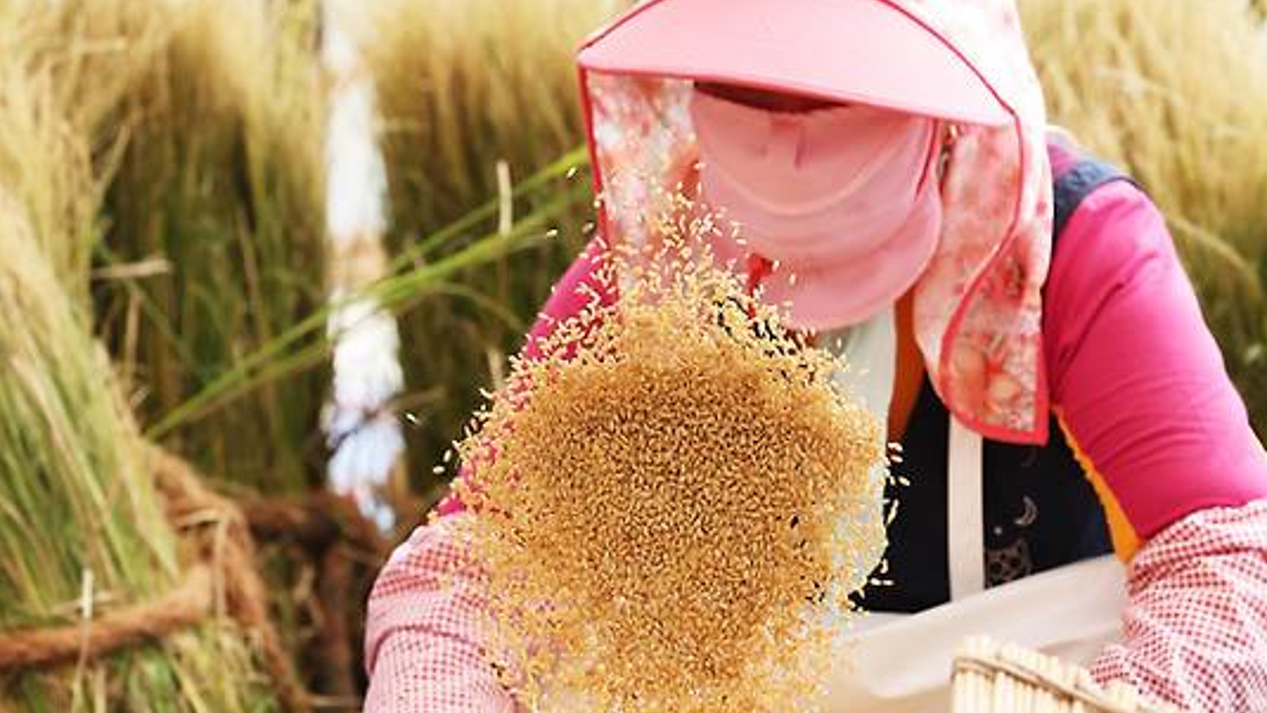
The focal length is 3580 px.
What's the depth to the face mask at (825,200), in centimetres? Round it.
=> 259 cm
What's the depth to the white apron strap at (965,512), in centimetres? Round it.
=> 279 cm
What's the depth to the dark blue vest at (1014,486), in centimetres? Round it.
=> 280 cm
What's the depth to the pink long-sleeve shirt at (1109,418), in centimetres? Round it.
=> 267 cm
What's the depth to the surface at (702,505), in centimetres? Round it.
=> 241 cm
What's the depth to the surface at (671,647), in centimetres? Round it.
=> 247 cm
